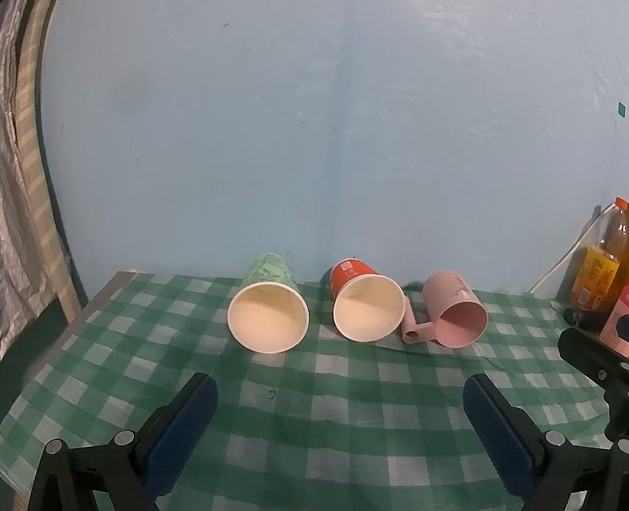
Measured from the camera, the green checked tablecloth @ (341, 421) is 9.4 inches away.
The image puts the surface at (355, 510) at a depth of 6.2 inches.
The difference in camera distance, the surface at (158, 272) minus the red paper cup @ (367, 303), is 3.5 inches.
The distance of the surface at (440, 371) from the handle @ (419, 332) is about 2.2 inches.
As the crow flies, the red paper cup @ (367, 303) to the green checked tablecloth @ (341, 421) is 6.5 inches.
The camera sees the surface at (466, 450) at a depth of 8.0 inches.
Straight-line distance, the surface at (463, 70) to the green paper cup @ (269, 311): 17.1 inches.
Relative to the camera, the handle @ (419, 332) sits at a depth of 13.3 inches.
